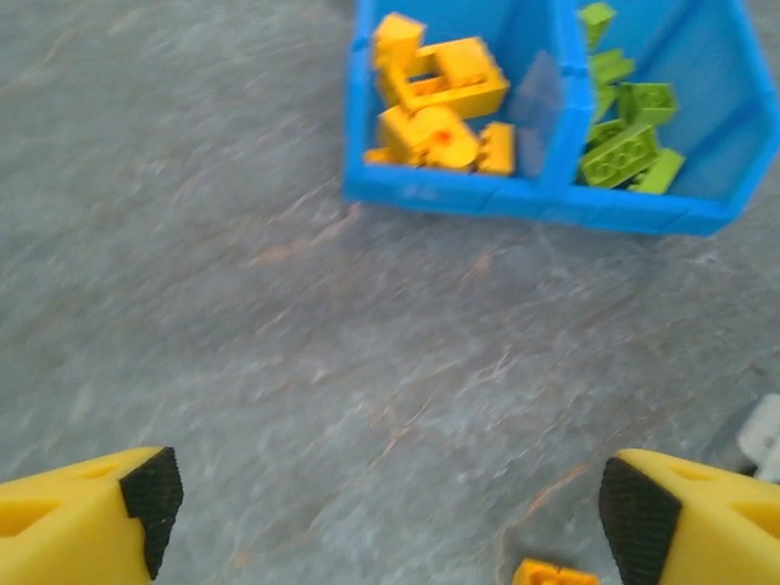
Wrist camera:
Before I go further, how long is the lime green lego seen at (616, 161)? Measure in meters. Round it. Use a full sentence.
The estimate for the length of the lime green lego seen at (616, 161) is 0.07 metres.
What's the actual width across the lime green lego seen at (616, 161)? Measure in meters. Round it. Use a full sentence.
To grasp the lime green lego seen at (616, 161), the gripper must open about 0.04 metres.
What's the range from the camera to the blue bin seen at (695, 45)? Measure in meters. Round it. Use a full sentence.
From the viewpoint of this photo, the blue bin seen at (695, 45) is 0.41 metres away.
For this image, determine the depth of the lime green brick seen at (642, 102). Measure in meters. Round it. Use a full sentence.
The estimated depth of the lime green brick seen at (642, 102) from the camera is 0.43 metres.
